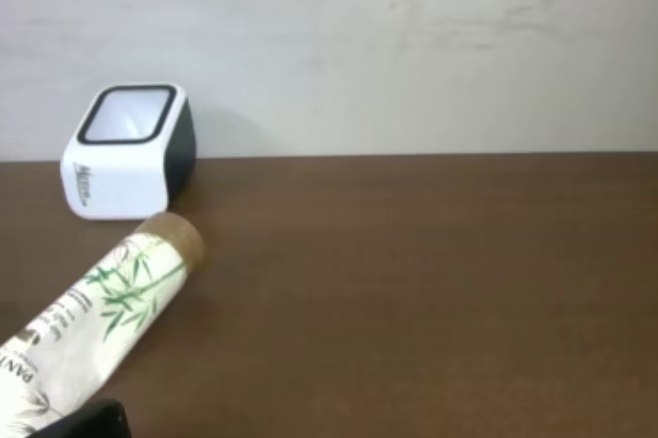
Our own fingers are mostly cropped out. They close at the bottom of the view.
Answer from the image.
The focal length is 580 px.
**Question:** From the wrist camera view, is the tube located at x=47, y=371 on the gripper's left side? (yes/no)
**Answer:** Yes

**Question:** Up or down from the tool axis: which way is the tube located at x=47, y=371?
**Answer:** Down

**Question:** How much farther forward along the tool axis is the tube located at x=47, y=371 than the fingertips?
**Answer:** 164 millimeters

